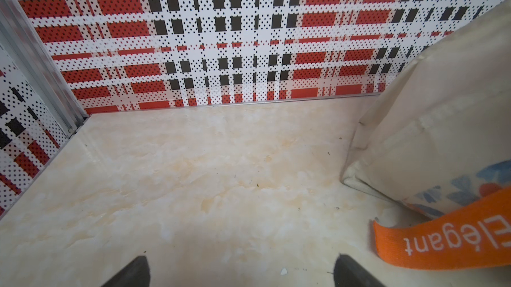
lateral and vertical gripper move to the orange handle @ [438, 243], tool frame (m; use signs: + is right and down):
[0.16, 0.04]
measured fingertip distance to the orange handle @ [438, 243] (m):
0.17
